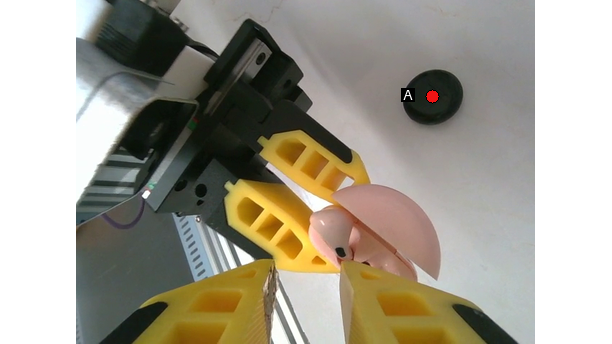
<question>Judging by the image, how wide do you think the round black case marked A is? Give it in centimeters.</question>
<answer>roughly 4.8 centimeters</answer>
